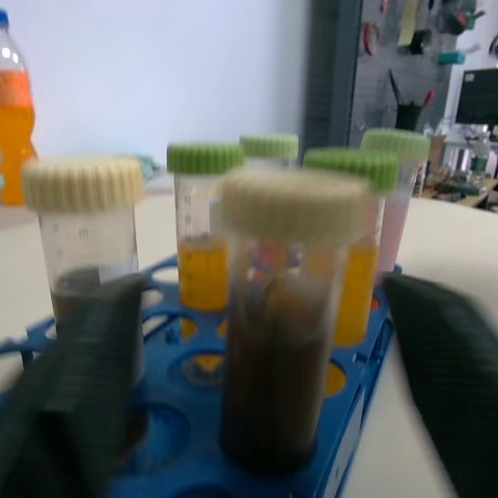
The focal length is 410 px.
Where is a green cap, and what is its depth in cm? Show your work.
Pixel: (376, 166)
Opposite edges: (304, 161), (398, 175)
Span in pixels = √((398 − 304)² + (175 − 161)²) = 95 px
Real span ≈ 3.2 cm
Distance = focal length × real span / span in pixels = 410 × 3.2 / 95 = 13.8 cm
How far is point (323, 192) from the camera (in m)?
0.082
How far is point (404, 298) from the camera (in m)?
0.091
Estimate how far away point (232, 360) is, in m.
0.101
